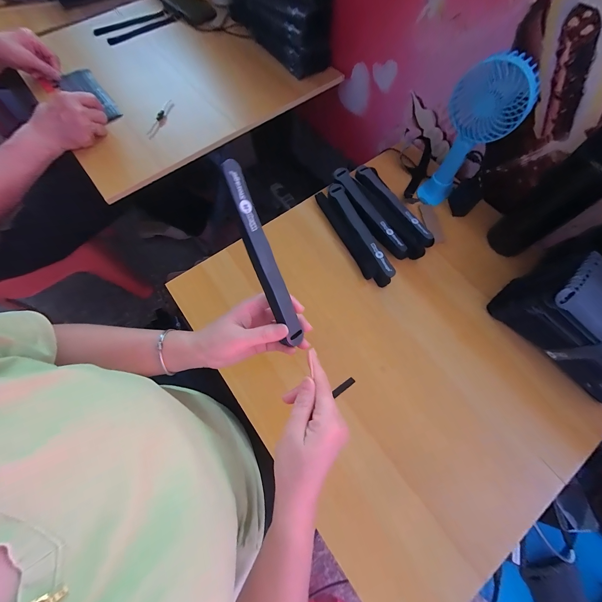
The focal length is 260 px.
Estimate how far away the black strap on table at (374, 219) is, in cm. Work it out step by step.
Opposite edges: (335, 170), (403, 258)
Real size: about 20.3 cm
Size in the image = sqrt((403 - 335)^2 + (258 - 170)^2) = 111 px
Distance from the camera = focal length * real size / size in the image = 260 * 20.3 / 111 = 47.5 cm
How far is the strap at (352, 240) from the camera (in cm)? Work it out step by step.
Opposite edges: (326, 190), (387, 285)
Real size: about 20.2 cm
Size in the image = sqrt((387 - 326)^2 + (285 - 190)^2) = 113 px
Distance from the camera = focal length * real size / size in the image = 260 * 20.2 / 113 = 46.5 cm
